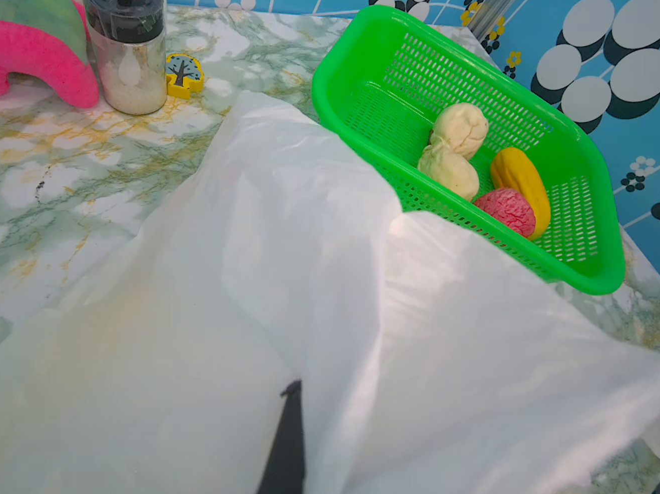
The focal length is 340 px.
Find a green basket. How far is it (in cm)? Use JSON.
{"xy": [393, 72], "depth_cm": 50.7}
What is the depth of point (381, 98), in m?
0.515
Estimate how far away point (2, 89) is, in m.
0.318
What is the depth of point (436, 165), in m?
0.396
